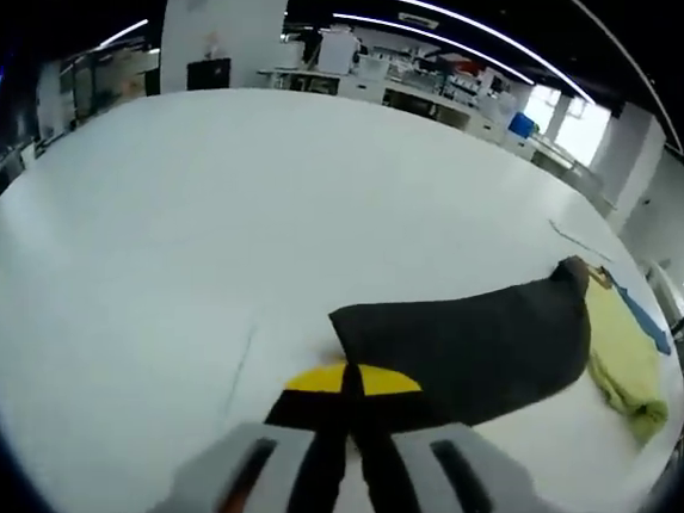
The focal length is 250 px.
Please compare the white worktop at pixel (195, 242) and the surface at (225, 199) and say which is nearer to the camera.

white worktop at pixel (195, 242)

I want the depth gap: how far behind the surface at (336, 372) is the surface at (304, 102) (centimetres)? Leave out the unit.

56.6

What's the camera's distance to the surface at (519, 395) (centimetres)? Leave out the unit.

12.4

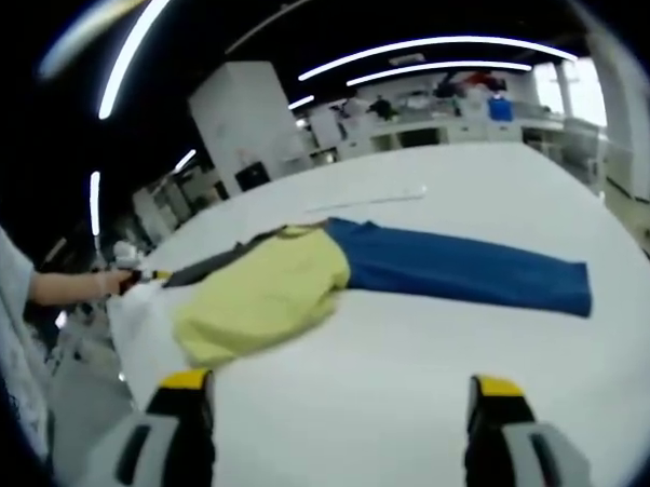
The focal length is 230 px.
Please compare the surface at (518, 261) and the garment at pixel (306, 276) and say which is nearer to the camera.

surface at (518, 261)

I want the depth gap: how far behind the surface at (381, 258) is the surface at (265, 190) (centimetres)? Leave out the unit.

89.7

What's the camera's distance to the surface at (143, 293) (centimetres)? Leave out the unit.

63.4

